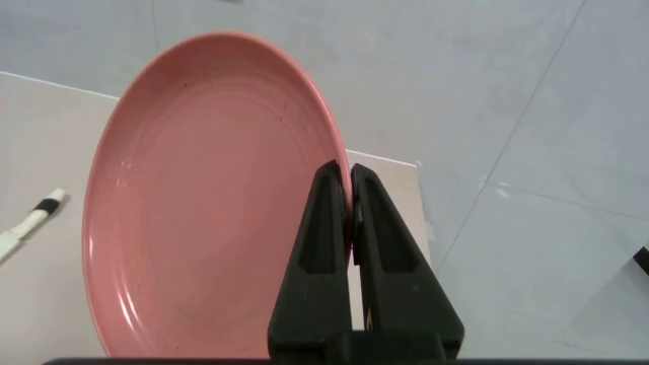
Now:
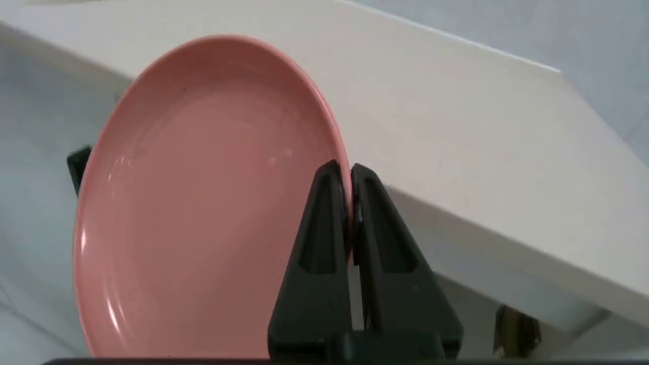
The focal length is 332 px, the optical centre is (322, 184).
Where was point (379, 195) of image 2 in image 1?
on the gripper
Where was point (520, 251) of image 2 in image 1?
out of view
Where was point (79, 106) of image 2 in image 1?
out of view
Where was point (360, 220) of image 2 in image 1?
on the gripper
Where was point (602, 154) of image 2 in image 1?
hidden
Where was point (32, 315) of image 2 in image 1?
out of view
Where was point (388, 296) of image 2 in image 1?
on the gripper
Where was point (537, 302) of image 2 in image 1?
out of view
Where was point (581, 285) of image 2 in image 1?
out of view
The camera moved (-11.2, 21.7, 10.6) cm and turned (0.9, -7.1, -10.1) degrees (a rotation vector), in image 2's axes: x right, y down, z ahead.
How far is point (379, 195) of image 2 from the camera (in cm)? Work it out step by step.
In image 1: it moves with the camera, so can't triangulate
Depth: about 10.5 cm
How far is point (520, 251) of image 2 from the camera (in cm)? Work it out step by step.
In image 1: out of view, so can't triangulate
Depth: about 17.1 cm
